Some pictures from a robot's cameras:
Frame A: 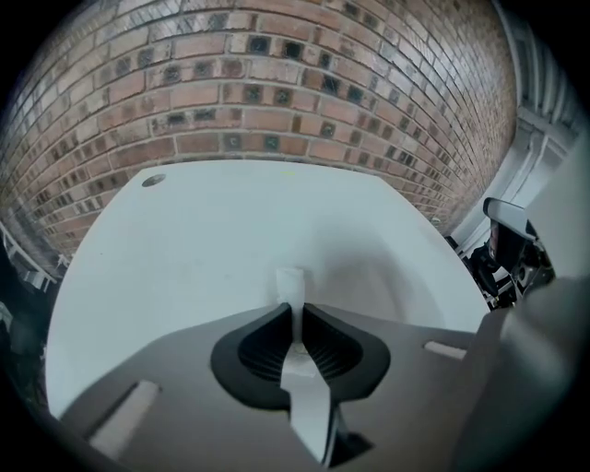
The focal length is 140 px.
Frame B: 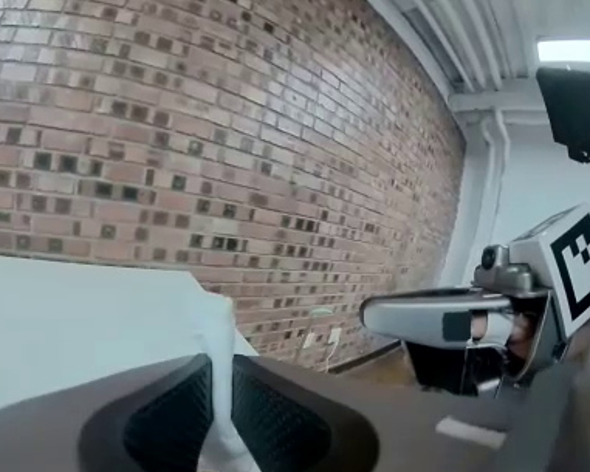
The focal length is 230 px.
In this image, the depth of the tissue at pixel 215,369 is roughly 9.6cm.
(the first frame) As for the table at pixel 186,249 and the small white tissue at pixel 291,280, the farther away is the table.
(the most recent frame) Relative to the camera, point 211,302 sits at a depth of 10.6cm.
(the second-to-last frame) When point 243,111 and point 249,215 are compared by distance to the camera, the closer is point 249,215.
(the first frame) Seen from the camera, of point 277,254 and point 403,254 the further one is point 403,254.
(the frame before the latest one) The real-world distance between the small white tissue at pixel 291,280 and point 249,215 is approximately 13.1cm.
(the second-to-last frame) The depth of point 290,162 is 37.8cm.
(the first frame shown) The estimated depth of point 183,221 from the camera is 16.8cm.
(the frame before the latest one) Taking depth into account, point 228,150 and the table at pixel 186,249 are 29.8cm apart.
